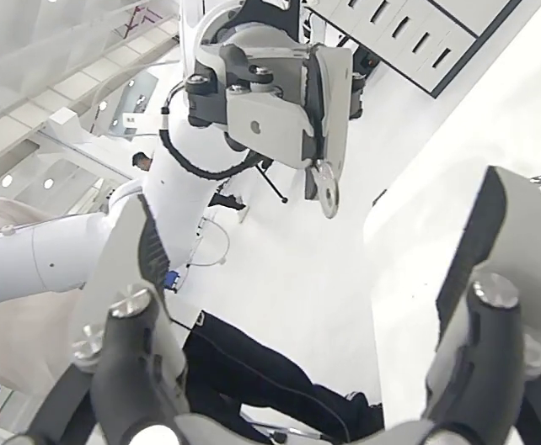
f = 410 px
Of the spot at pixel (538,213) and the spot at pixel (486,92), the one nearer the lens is the spot at pixel (538,213).
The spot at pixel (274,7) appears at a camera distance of 23.9cm.
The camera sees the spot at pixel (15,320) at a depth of 92.3cm.
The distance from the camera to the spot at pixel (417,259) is 41.9cm.
